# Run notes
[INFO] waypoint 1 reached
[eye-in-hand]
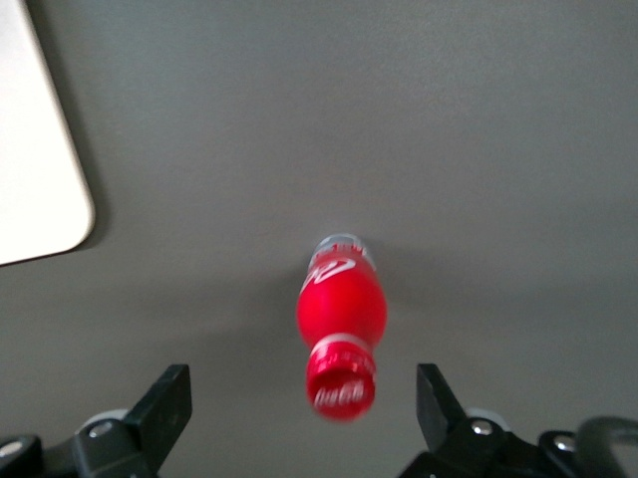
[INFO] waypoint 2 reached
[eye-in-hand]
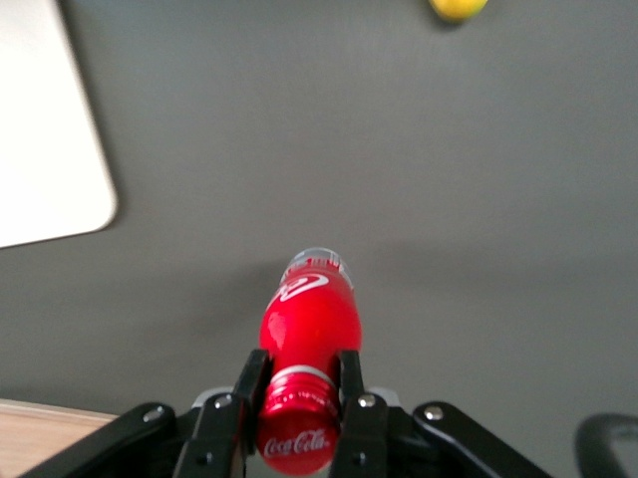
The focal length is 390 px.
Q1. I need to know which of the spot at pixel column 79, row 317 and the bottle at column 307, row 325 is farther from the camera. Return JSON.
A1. {"estimate": "spot at pixel column 79, row 317"}

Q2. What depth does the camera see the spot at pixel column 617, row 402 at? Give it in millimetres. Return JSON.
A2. {"estimate_mm": 467}

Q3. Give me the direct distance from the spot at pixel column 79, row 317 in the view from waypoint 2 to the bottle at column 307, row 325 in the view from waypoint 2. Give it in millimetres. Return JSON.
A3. {"estimate_mm": 365}

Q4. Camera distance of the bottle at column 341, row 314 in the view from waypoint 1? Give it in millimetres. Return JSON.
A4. {"estimate_mm": 177}

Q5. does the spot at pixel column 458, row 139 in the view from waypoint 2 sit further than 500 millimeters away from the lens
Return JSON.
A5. {"estimate": false}

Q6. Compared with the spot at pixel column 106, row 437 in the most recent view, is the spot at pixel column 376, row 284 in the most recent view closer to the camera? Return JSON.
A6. {"estimate": false}

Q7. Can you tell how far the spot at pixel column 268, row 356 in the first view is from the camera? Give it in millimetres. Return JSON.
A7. {"estimate_mm": 308}

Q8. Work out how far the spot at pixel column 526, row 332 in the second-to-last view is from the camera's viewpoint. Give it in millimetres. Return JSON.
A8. {"estimate_mm": 301}

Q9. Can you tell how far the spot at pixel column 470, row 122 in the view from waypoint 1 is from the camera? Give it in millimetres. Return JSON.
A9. {"estimate_mm": 271}

